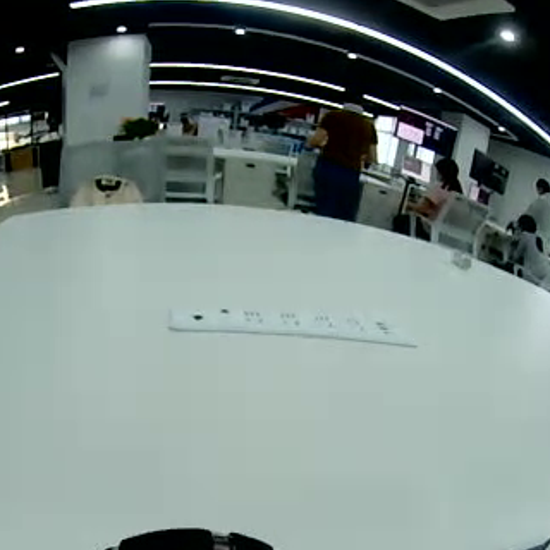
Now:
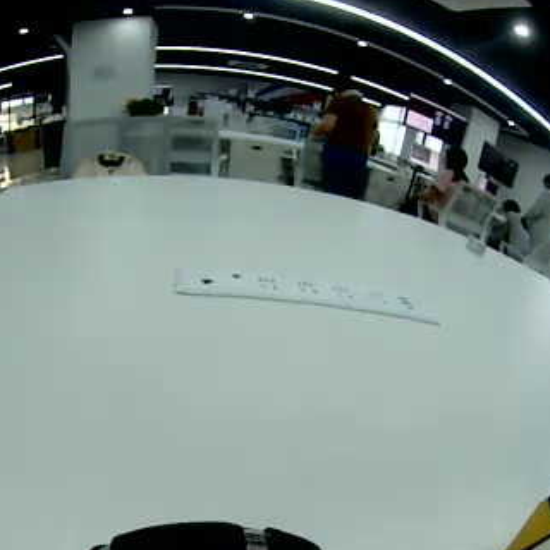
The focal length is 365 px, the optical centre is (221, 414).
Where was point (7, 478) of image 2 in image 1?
[28, 501]
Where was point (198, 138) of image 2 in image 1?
[193, 156]
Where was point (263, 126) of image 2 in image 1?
[257, 141]
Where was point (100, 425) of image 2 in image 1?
[107, 454]
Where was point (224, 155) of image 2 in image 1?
[219, 174]
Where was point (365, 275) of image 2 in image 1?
[349, 302]
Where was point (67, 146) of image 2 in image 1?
[65, 169]
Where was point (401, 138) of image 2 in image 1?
[393, 149]
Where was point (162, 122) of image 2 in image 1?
[157, 143]
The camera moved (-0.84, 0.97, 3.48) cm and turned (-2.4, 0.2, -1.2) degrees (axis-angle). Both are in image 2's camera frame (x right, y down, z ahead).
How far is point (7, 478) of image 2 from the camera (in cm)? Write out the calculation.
In image 1: (28, 501)
Lens distortion: too large to triangulate
Depth ≈ 17.7 cm
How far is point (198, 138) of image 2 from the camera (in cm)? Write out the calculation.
In image 1: (193, 156)
Lens distortion: too large to triangulate
Depth ≈ 207.0 cm
